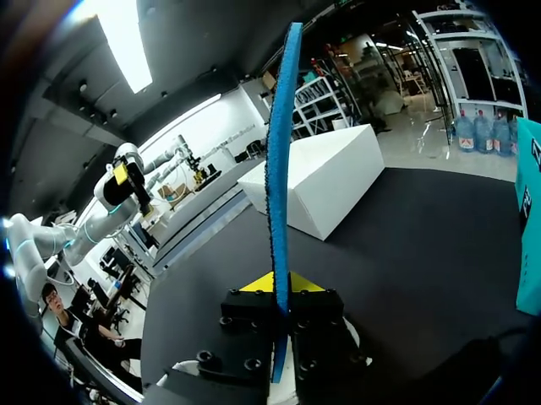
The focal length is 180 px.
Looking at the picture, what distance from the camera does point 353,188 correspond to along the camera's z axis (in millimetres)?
388

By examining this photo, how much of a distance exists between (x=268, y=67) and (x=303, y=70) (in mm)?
1901

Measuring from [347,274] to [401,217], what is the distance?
0.525 ft

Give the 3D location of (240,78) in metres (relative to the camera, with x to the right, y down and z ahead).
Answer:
(-1.205, -3.643, 3.945)

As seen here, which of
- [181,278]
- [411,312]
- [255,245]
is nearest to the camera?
[411,312]

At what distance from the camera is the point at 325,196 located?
343 mm

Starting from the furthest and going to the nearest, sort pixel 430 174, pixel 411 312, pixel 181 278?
pixel 181 278
pixel 430 174
pixel 411 312

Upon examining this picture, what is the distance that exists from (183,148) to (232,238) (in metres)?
1.117

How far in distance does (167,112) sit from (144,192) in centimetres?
473.7

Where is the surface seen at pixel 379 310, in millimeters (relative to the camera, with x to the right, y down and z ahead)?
(134, 145, 191)

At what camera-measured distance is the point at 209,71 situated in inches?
133.83

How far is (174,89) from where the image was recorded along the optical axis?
3185 millimetres

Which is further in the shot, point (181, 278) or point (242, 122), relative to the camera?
point (242, 122)

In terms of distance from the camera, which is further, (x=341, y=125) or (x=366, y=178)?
(x=341, y=125)

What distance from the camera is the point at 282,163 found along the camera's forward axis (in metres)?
0.066

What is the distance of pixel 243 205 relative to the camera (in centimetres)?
83.2

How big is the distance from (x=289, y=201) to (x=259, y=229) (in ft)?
0.780

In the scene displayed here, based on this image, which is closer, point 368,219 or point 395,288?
point 395,288

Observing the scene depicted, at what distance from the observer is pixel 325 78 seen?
7.951 feet

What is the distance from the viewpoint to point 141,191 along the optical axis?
0.974 feet

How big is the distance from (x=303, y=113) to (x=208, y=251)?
13.049ft

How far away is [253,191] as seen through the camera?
1.732 feet

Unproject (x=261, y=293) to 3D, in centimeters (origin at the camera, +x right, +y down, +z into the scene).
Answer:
(-1.1, 4.3, 8.2)
